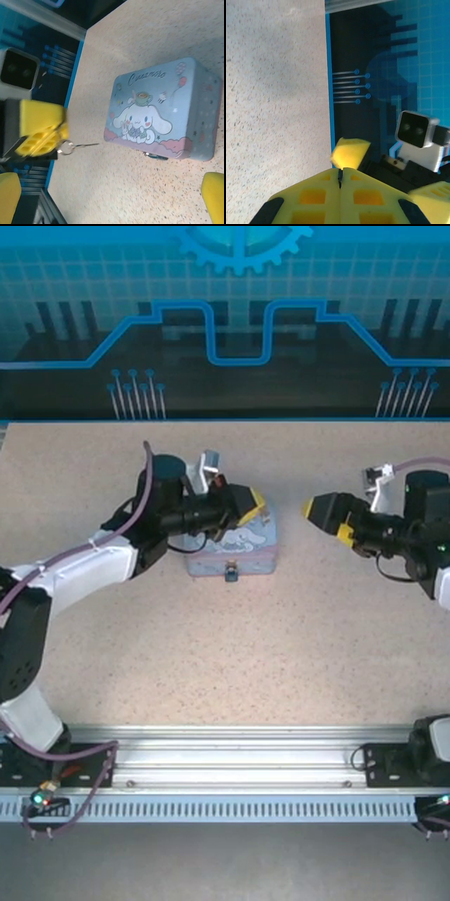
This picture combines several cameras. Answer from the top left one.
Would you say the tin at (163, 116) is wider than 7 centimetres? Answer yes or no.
yes
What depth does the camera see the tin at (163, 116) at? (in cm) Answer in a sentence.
In this image, the depth of the tin at (163, 116) is roughly 24.2 centimetres.
